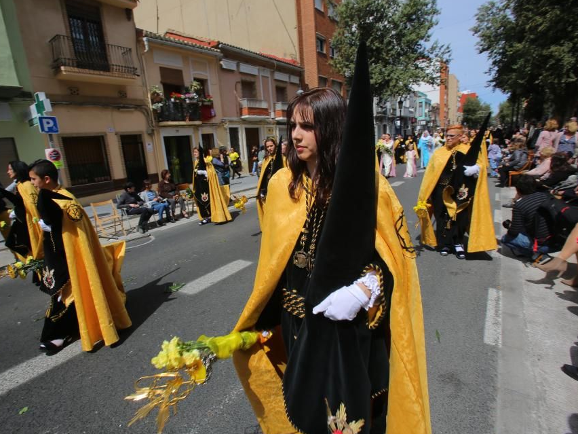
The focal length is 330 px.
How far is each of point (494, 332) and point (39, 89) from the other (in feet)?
49.1

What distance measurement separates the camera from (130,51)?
14.6 m

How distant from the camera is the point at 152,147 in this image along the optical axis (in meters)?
15.7

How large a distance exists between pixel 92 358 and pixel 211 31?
83.8 ft

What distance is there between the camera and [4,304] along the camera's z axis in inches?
180

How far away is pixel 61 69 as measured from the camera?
11659 mm

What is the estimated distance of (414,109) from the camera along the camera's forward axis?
188 feet

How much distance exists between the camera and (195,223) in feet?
31.3

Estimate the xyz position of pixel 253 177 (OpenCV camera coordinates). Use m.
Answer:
(-2.17, -2.36, 19.80)

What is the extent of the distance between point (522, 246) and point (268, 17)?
26.5 m

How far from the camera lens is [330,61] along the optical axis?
27.4 metres

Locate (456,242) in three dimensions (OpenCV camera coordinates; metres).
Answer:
(2.74, 0.42, 5.56)

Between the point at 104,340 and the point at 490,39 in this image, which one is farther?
the point at 490,39

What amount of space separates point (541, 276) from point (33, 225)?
6621 mm

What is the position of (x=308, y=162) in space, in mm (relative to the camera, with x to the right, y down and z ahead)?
(92, -266, 1628)

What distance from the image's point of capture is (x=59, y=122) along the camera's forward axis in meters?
12.0

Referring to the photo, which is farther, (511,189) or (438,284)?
(511,189)

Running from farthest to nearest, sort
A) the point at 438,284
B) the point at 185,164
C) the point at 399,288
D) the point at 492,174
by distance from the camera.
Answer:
1. the point at 185,164
2. the point at 492,174
3. the point at 438,284
4. the point at 399,288

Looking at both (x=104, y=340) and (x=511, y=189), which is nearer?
(x=104, y=340)

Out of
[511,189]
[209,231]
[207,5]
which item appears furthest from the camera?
[207,5]

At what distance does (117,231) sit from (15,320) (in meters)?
5.17

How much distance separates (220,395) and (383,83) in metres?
23.6

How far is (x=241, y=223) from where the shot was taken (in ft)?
29.5
